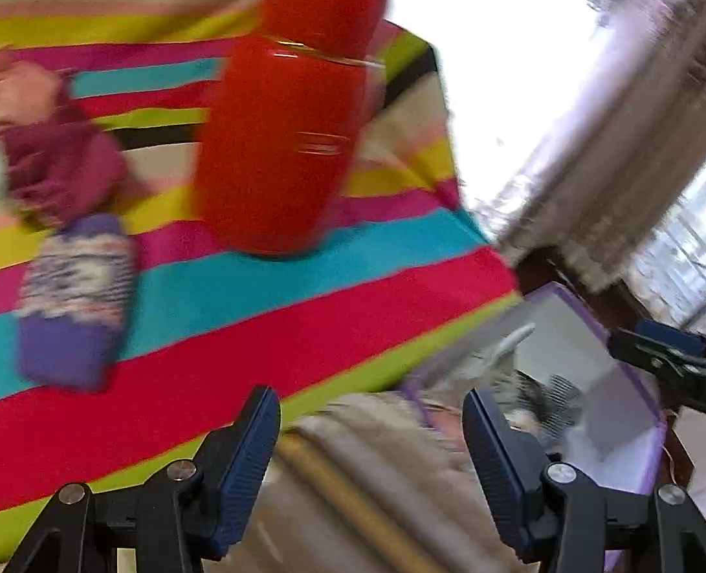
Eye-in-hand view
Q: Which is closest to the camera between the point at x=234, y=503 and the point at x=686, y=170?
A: point at x=234, y=503
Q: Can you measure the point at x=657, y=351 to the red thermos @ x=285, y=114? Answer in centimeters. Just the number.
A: 26.7
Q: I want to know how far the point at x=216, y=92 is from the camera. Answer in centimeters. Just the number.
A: 24.8
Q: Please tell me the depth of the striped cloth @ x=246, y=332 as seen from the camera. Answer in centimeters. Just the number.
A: 26.9
